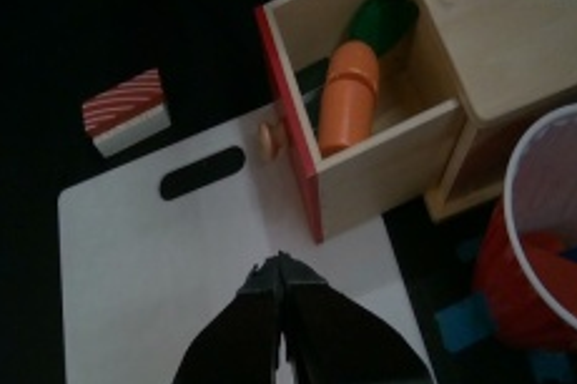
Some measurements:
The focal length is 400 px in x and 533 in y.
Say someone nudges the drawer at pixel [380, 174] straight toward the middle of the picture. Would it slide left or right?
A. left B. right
A.
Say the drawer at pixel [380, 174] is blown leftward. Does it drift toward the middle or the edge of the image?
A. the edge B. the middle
B.
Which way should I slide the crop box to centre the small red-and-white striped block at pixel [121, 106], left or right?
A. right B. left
B.
